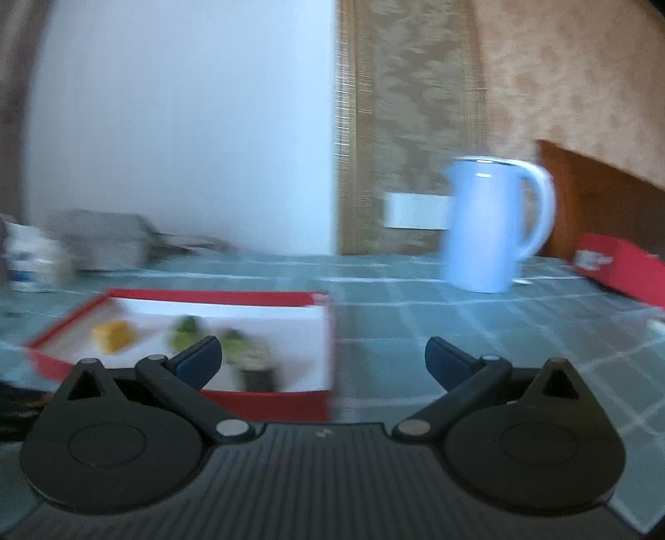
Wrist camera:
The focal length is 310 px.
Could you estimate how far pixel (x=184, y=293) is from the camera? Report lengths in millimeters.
375 mm
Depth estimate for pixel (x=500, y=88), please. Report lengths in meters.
0.722 m
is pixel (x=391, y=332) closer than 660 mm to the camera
Yes
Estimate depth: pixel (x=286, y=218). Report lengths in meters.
0.841 m
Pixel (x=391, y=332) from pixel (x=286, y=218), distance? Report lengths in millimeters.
556 mm
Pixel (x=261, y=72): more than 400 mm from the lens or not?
Yes
